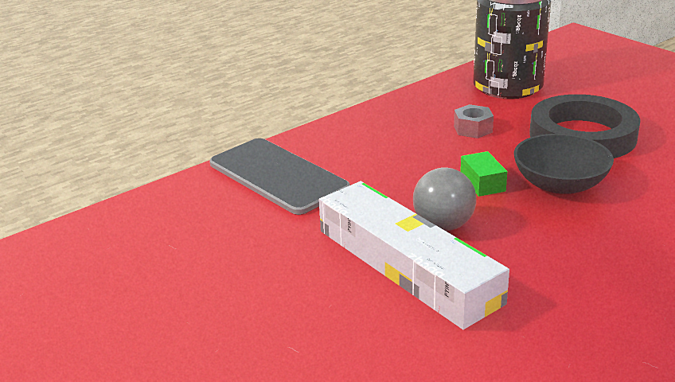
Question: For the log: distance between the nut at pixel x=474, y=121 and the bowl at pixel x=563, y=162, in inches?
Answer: 4.3 inches

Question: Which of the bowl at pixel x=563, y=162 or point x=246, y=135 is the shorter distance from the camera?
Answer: the bowl at pixel x=563, y=162

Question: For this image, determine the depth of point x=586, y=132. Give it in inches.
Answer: 34.7 inches

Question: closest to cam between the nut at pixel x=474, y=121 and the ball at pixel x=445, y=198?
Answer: the ball

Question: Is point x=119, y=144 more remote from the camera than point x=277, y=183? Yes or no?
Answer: yes

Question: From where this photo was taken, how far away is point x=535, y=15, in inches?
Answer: 37.9 inches

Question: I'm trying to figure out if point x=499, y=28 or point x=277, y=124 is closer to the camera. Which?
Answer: point x=499, y=28

